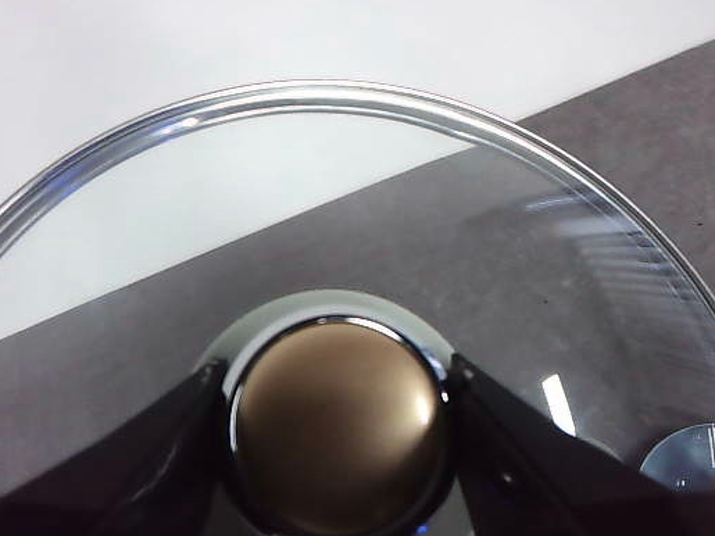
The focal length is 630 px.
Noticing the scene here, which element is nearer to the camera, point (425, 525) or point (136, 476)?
point (136, 476)

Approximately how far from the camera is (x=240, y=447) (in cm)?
10.7

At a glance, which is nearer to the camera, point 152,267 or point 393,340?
point 393,340

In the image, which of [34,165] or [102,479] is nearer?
[102,479]

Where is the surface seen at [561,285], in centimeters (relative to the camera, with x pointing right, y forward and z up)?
(22.7, 71.3, -1.9)

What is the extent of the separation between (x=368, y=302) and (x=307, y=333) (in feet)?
0.06

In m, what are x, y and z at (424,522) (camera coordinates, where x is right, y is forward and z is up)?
(0.011, 0.106, -0.042)

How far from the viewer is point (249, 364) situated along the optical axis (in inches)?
4.44

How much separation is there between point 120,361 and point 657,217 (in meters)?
0.67

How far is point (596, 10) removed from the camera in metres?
0.84

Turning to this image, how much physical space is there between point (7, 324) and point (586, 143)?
2.556 ft

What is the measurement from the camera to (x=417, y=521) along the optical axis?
0.342 ft

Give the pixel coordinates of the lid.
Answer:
[90, 235]

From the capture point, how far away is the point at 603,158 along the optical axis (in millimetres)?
880

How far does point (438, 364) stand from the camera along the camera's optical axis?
0.12 m

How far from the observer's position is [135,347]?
0.71 meters

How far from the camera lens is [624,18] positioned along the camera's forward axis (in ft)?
2.85

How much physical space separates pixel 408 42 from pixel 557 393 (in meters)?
0.44
